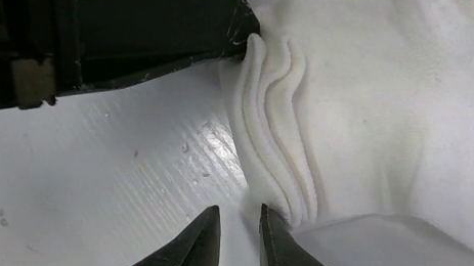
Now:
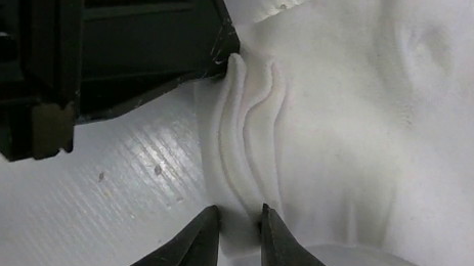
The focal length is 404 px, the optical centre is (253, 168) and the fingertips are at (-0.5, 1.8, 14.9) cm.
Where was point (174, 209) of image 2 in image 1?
[200, 184]
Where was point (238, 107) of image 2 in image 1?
[256, 85]
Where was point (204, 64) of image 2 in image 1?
[220, 45]
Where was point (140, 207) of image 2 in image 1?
[170, 182]
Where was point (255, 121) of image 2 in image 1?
[275, 97]
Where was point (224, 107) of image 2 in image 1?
[245, 86]
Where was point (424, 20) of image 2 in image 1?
out of view
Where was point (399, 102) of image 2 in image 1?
[425, 59]
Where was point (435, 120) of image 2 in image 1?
[466, 75]
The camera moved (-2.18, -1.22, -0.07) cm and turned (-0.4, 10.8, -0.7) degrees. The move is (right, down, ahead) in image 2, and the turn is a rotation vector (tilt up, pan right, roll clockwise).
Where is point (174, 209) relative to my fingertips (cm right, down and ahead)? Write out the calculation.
In image 1: (200, 184)
Lens distortion: small
Corrected for the turn = (200, 184) rotated by (0.4, -10.8, 0.7) degrees = (119, 181)
Parallax in x = 119 - 174 = -55 px
Pixels from centre = 119 - 253 = -134 px
Depth = (focal length * move right - pixels from centre * move ahead) / parallax = (404 * (-2.18) - (-134) * (-0.07)) / (-55) = (-880.72 - 9.38) / (-55) = -890.1 / (-55) = 16.2 cm
Right of the camera = (x - centre x) * depth / focal length = (174 - 253) * 16.2 / 404 = -3.2 cm
Down from the camera = (y - centre y) * depth / focal length = (209 - 168) * 16.2 / 404 = 1.6 cm
Offset = (right, down, depth) - fingertips = (-3.2, 1.6, 16.2) - (-0.5, 1.8, 14.9) = (-2.7, -0.2, 1.3) cm
Between the fingers? maybe
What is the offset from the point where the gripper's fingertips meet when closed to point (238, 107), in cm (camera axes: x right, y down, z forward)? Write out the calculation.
In image 1: (256, 85)
Lens distortion: small
Corrected for the turn = (256, 85) rotated by (0.4, -10.8, 0.7) degrees = (180, 80)
Parallax in x = 180 - 238 = -58 px
Pixels from centre = 180 - 253 = -73 px
Depth = (focal length * move right - pixels from centre * move ahead) / parallax = (404 * (-2.18) - (-73) * (-0.07)) / (-58) = (-880.72 - 5.11) / (-58) = -885.83 / (-58) = 15.3 cm
Right of the camera = (x - centre x) * depth / focal length = (238 - 253) * 15.3 / 404 = -0.6 cm
Down from the camera = (y - centre y) * depth / focal length = (107 - 168) * 15.3 / 404 = -2.3 cm
Offset = (right, down, depth) - fingertips = (-0.6, -2.3, 15.3) - (-0.5, 1.8, 14.9) = (-0.1, -4.1, 0.4) cm
Between the fingers? no
